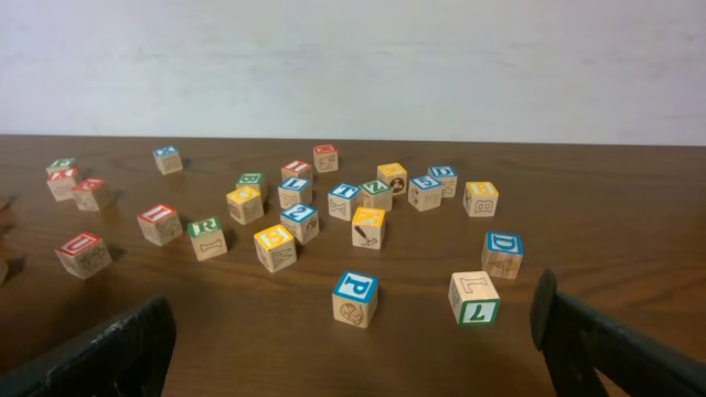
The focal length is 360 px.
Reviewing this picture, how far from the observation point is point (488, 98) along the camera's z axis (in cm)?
56.7

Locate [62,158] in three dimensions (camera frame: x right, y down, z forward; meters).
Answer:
(-0.483, -0.065, 0.597)

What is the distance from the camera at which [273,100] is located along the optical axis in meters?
0.60

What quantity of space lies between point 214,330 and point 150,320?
0.24 meters

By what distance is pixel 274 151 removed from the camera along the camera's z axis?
59.4cm

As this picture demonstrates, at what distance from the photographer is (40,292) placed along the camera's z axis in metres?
0.34

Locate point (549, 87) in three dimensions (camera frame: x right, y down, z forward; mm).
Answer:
(310, -169, 549)

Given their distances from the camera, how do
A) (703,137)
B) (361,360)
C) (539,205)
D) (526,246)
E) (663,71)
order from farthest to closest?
(703,137), (663,71), (539,205), (526,246), (361,360)

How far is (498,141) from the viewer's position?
1.973ft

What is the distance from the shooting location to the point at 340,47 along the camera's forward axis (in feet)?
1.80

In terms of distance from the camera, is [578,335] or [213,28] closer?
[578,335]

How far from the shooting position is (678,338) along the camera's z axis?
27.9cm

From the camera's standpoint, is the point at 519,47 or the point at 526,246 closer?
the point at 526,246

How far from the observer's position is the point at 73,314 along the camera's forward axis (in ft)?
1.02

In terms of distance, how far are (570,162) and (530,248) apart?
0.785ft

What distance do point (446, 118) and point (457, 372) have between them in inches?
16.76

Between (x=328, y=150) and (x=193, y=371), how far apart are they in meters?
0.33

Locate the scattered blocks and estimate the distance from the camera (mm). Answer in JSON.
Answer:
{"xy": [291, 212], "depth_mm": 383}
